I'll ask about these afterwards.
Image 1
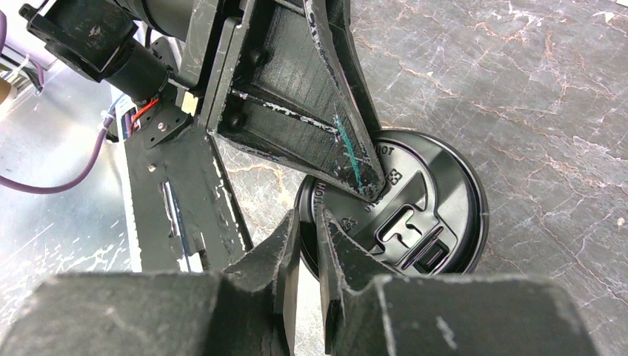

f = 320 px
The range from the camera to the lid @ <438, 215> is 137mm.
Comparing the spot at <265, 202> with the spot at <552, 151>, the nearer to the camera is the spot at <552, 151>.
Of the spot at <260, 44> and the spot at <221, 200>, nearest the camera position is the spot at <260, 44>.
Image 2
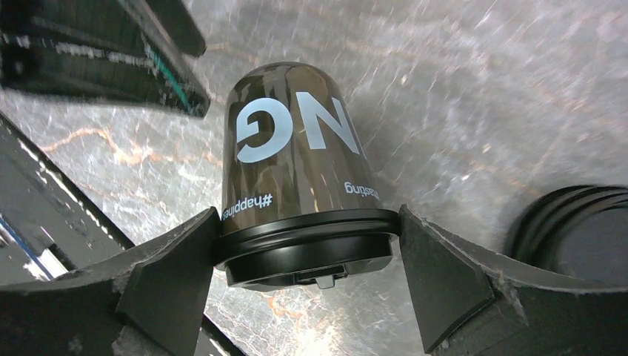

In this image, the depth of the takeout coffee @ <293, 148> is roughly 130mm.
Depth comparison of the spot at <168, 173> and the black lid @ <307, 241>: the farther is the spot at <168, 173>.
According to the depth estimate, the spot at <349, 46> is 237mm from the camera.
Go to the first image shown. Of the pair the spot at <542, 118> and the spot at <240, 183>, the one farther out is the spot at <240, 183>.
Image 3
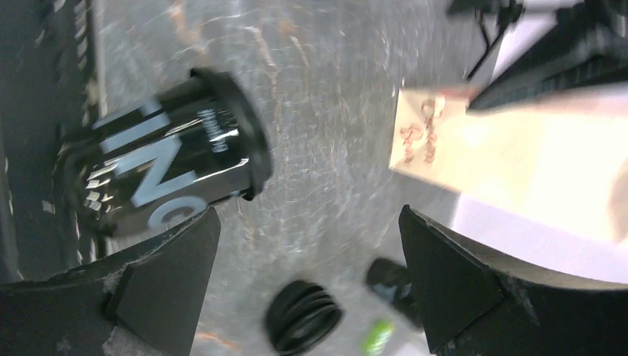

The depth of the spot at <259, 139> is 178mm.
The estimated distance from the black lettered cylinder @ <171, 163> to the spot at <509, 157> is 344mm.
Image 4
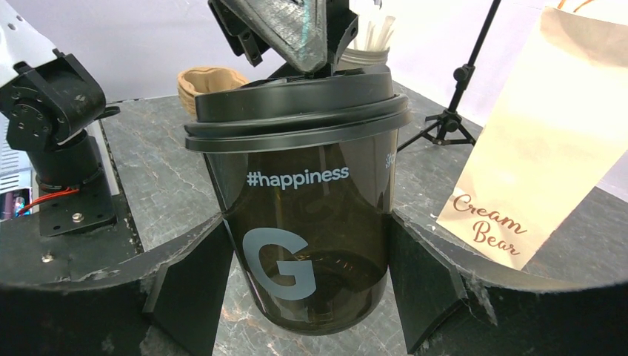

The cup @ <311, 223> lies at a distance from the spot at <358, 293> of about 38mm.
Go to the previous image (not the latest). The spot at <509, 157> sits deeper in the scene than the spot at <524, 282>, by 284mm.
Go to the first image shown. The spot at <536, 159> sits 220mm from the camera.
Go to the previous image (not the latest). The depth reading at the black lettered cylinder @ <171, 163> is 162mm.
